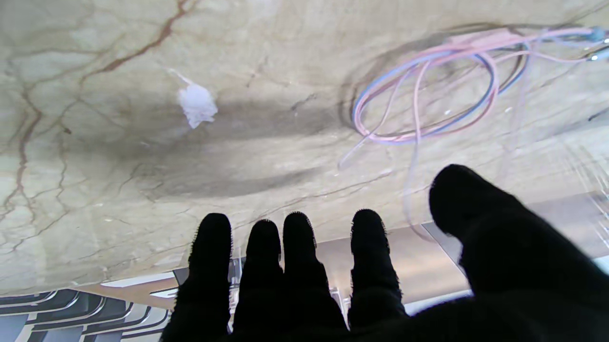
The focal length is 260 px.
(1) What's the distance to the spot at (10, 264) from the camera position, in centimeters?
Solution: Maybe 27.0 cm.
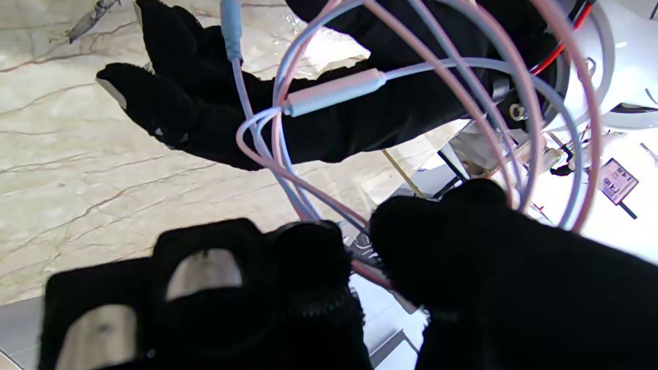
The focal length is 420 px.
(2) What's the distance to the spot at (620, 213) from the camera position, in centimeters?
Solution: Maybe 336.1 cm.
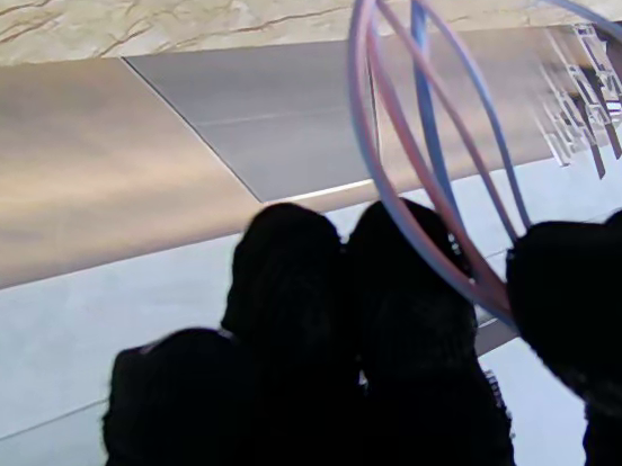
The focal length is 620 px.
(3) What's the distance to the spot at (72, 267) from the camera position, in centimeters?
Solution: Maybe 45.9 cm.
